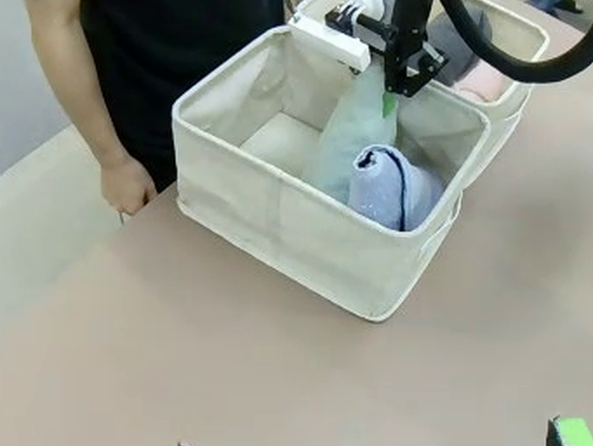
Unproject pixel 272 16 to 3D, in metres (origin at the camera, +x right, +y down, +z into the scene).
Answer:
(-0.037, -0.309, 0.911)

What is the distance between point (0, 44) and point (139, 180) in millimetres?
1823

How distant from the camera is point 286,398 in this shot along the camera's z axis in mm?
585

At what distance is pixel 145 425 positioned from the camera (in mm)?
555

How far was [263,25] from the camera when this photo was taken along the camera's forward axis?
0.893 meters

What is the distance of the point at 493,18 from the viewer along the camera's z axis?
0.804 meters

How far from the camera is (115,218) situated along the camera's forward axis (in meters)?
1.767

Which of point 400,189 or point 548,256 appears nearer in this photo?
point 400,189

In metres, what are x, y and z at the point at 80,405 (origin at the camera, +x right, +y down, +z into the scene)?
(-0.207, 0.171, 0.561)

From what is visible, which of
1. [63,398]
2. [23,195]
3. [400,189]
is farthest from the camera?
[23,195]

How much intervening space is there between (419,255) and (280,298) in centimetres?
15.7

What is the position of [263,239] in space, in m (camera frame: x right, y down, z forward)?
(-0.034, 0.017, 0.655)

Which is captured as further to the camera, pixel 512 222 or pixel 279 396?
pixel 512 222

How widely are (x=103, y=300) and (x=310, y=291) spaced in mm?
219

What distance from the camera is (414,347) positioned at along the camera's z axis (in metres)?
0.630

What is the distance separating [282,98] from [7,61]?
6.150ft

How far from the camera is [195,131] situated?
605mm

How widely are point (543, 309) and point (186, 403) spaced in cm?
40.3

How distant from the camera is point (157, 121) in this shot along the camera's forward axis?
0.886 metres

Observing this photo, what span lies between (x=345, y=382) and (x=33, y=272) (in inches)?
50.82

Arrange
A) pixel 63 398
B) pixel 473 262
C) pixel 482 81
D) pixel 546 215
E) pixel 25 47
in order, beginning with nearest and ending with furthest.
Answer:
pixel 63 398, pixel 473 262, pixel 546 215, pixel 482 81, pixel 25 47

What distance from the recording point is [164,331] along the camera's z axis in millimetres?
619

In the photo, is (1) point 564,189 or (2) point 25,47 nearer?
(1) point 564,189
